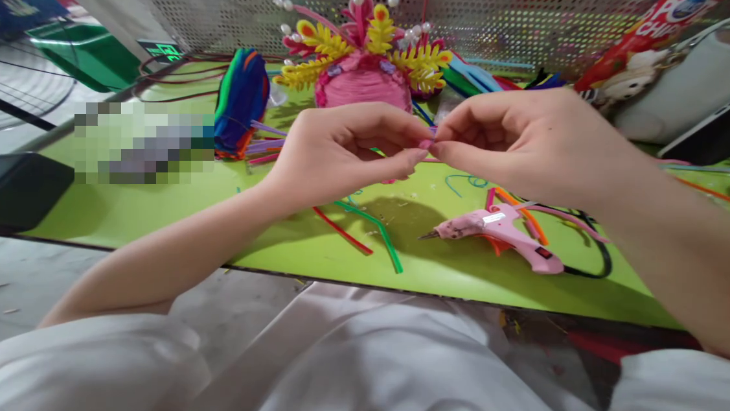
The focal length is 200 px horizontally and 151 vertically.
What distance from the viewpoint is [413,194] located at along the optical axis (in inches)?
10.80

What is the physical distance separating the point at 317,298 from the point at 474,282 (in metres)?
0.251

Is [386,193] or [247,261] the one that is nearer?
[247,261]

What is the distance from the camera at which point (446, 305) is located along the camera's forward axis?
30.2 centimetres

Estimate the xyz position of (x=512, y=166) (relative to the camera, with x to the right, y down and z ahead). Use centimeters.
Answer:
(8.0, -2.8, 10.3)

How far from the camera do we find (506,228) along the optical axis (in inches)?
8.39

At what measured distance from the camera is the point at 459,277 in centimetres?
20.6

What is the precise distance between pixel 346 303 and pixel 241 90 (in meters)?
0.469

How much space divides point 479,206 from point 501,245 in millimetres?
74

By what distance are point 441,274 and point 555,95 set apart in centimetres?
20.4

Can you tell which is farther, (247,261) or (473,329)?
(473,329)

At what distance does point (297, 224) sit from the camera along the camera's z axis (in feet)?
0.836

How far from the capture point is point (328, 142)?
0.119 metres

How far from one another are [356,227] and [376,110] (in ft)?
0.560

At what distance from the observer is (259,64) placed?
14.89 inches

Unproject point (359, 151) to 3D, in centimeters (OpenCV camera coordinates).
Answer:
(-0.3, -5.7, 16.4)

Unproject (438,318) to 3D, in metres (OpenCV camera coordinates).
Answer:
(0.104, 0.207, 0.272)

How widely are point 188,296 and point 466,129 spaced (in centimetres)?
128.5

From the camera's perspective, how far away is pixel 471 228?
0.216 metres

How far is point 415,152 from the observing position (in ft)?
0.433
